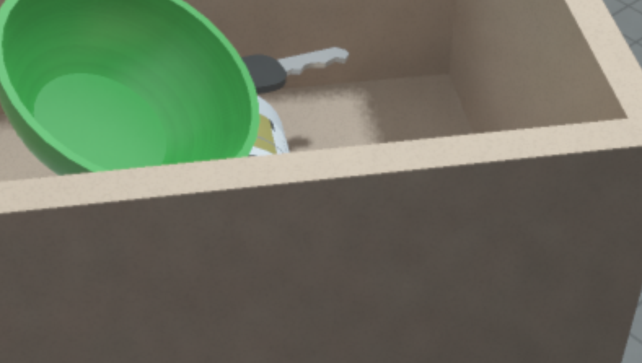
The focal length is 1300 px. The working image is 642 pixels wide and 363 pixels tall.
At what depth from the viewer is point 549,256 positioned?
0.390m

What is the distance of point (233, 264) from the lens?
369 mm

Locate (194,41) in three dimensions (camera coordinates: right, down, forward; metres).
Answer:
(-0.044, -0.049, 0.466)

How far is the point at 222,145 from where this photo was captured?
0.450 meters

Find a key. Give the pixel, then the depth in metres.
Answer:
(277, 70), 0.506 metres

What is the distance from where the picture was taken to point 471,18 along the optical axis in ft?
1.750

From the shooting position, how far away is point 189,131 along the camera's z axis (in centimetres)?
46.2

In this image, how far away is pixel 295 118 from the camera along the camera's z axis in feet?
1.823

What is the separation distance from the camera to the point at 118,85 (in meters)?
0.466

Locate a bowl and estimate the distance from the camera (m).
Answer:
(118,75), 0.467 m

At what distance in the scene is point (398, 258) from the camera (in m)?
0.379
